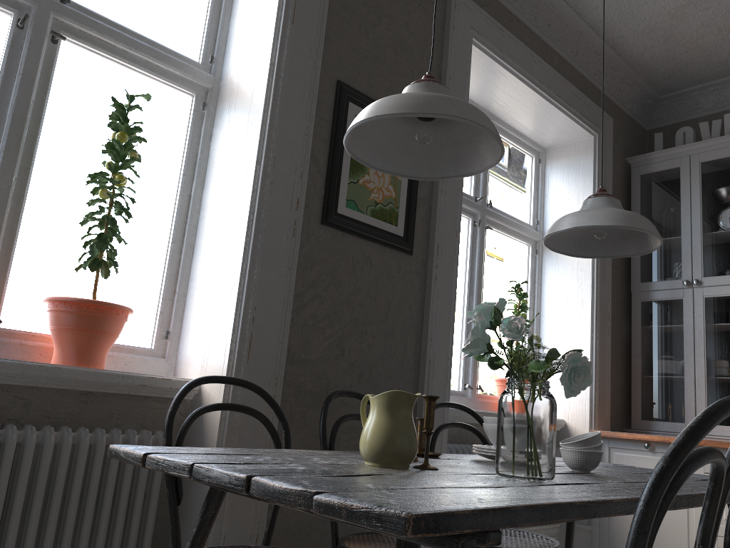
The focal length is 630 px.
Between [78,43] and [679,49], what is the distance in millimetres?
3559

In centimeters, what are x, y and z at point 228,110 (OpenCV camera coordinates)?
(-65, -65, 250)

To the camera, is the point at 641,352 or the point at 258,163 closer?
the point at 258,163

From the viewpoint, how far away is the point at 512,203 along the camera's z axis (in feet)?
35.0

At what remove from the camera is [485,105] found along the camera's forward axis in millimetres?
3930

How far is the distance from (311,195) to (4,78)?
1.08m

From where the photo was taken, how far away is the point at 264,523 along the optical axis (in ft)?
6.94

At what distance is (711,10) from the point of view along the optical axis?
370cm

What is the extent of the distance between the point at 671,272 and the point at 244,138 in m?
2.99

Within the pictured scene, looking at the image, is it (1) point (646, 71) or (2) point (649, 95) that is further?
(2) point (649, 95)

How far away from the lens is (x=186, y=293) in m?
2.42

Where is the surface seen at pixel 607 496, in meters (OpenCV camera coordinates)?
(0.41, 0.42, 1.19)

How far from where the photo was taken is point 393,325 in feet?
8.84

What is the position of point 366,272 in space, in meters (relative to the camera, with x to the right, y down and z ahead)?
(-0.11, 0.00, 2.60)

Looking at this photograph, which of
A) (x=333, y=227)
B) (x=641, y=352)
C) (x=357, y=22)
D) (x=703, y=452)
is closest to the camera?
(x=703, y=452)

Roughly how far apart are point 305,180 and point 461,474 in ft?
4.46

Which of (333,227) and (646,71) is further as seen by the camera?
(646,71)

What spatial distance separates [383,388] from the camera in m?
2.61

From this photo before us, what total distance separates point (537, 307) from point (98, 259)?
289 centimetres

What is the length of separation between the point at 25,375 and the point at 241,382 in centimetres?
61

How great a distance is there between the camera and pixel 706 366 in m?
3.84

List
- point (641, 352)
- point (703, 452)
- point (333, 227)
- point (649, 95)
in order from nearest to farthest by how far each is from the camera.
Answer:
point (703, 452) < point (333, 227) < point (641, 352) < point (649, 95)

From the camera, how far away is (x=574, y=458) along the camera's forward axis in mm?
1815
